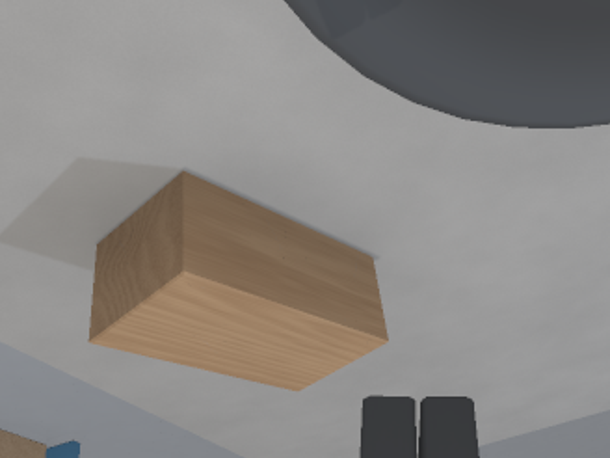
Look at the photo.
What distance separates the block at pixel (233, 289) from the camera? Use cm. I'd say 22.0 cm.
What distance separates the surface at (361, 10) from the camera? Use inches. It's about 6.3 in away.
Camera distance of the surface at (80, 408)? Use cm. Maybe 225.6 cm.
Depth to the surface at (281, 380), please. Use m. Approximately 0.280 m.
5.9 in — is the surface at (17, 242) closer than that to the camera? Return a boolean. False
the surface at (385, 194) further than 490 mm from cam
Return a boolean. False
